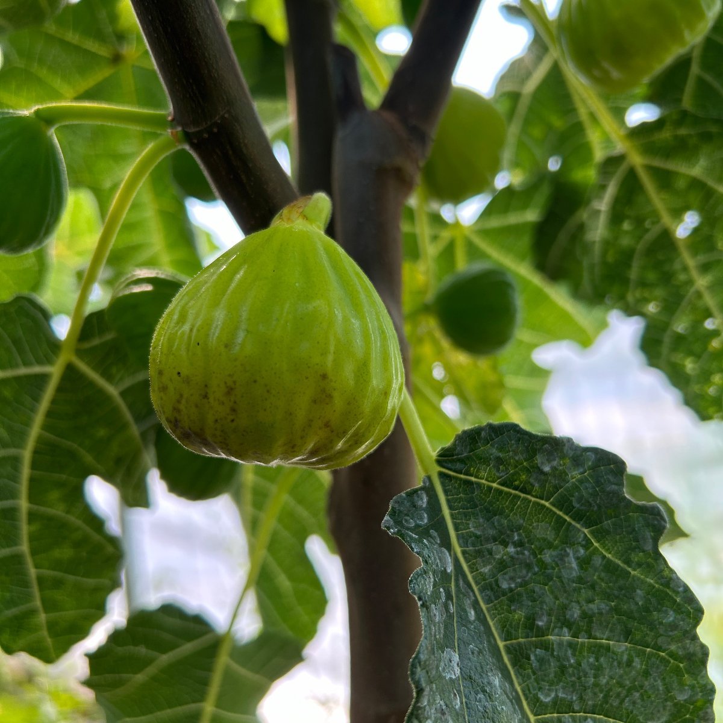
A ruler laid along the fig stem at pixel (x=101, y=115) would read about 33 millimetres.
The z-distance from the camera to the ripening fig fruit at pixel (x=278, y=352) is 242 millimetres.
Measured across, the ripening fig fruit at pixel (x=278, y=352) comes to 49 millimetres.
